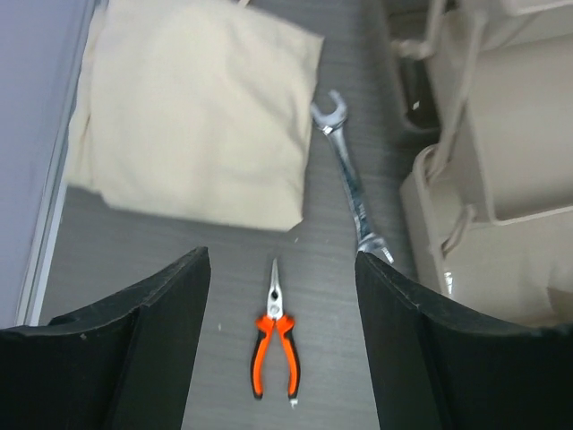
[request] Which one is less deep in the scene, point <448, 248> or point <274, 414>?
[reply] point <448, 248>
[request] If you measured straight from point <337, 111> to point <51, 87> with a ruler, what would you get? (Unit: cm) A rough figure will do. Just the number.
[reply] 37
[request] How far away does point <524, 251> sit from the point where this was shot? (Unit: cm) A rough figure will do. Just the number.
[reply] 41
